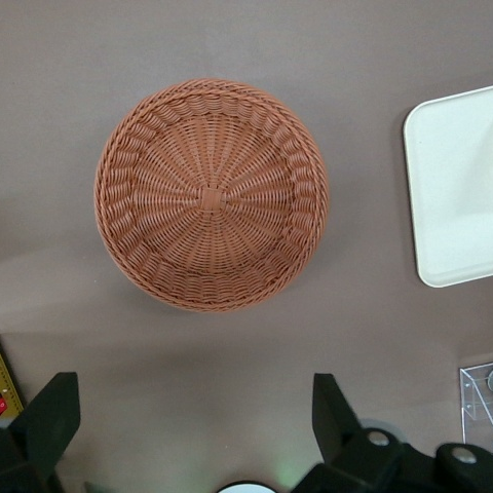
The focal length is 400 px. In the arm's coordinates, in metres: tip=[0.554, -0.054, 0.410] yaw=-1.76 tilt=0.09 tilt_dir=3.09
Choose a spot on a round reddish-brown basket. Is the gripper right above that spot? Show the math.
Round reddish-brown basket: pixel (211, 192)
Where the gripper would land: (214, 217)
Gap right in the picture: about -0.004 m
Gap up in the picture: about 0.035 m
Picture right, in the arm's axes = (cos(yaw), sin(yaw)) = (cos(-1.76), sin(-1.76)) = (-0.188, -0.982)
Picture up, in the arm's axes = (-sin(yaw), cos(yaw)) = (0.982, -0.188)
Move = gap right * picture right + gap up * picture up = -0.004 * (-0.188, -0.982) + 0.035 * (0.982, -0.188) = (0.035, -0.003) m
New position = tip + move = (0.554, -0.054) + (0.035, -0.003) = (0.589, -0.057) m
Length of the move = sqrt(0.035^2 + (-0.003)^2) = 0.035 m
Lined up (within 0.02 m)? 0.035 >= 0.02, so no
